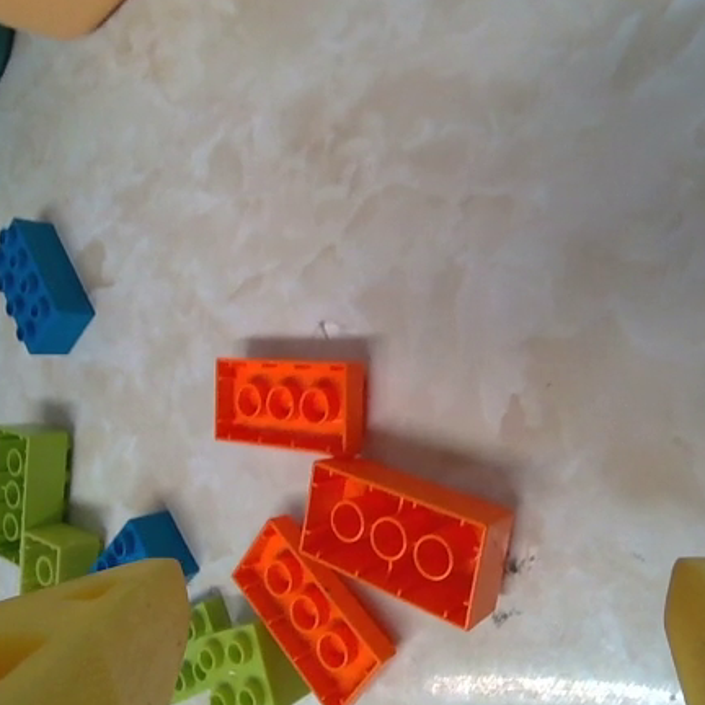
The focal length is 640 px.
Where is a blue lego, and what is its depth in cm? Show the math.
Location: (36, 279)
Edge pixels: (11, 224), (67, 351)
Size in the image = √((67 - 11)² + (351 - 224)²) = 139 px
Actual size ≈ 6.8 cm
Depth = focal length · actual size / size in the image = 640 · 6.8 / 139 = 31.3 cm
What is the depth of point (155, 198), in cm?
28.8
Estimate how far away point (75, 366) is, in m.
0.319
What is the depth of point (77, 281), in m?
0.316
